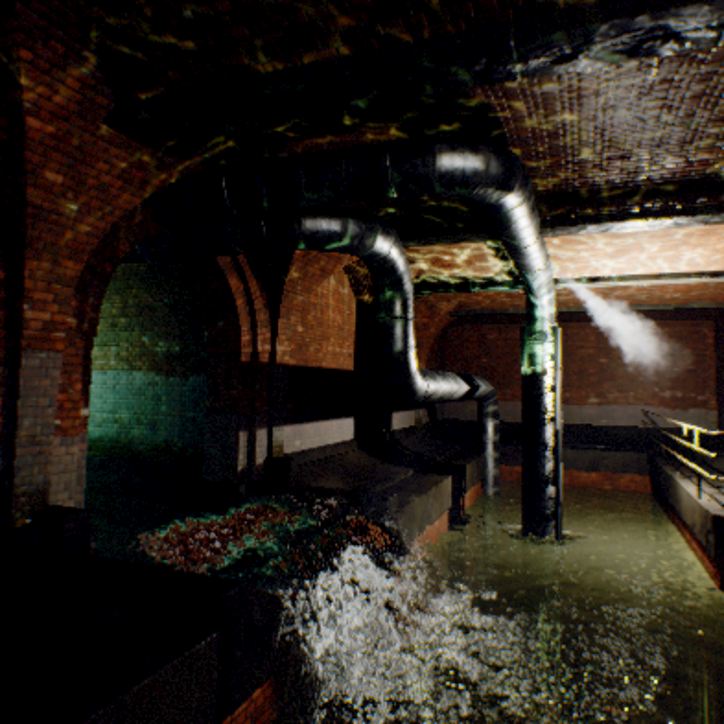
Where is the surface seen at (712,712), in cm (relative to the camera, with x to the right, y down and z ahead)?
(599, 599, 1085)

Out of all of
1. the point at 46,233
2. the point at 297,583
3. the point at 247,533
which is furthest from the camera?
the point at 247,533

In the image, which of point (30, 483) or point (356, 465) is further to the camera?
point (356, 465)

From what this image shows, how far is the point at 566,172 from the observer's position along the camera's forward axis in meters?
7.43

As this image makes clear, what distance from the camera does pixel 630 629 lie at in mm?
17522

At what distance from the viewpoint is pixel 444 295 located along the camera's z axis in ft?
57.8

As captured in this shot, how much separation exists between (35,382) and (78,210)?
1709 millimetres

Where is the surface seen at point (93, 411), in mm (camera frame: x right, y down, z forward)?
(-5317, 962, 11383)

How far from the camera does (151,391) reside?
10.9 metres

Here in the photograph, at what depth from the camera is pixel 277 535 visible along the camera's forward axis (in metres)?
8.31

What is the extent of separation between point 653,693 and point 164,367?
41.7 feet

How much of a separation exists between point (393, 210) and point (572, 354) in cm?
1575

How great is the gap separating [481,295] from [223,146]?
12483 mm

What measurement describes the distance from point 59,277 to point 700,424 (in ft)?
70.4

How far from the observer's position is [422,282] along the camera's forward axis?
46.7 ft

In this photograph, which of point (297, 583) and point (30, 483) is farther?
point (297, 583)

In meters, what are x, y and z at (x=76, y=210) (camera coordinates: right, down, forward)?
(-2.79, -1.48, 5.53)

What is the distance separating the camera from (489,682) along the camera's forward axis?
46.0ft

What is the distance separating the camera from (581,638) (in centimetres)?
1757

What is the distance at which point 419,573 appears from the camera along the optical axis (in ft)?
33.9

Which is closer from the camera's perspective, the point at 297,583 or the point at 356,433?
the point at 297,583

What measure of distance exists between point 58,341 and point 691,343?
21.2 metres

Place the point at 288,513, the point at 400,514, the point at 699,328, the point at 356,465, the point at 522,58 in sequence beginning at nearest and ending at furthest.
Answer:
1. the point at 522,58
2. the point at 288,513
3. the point at 400,514
4. the point at 356,465
5. the point at 699,328
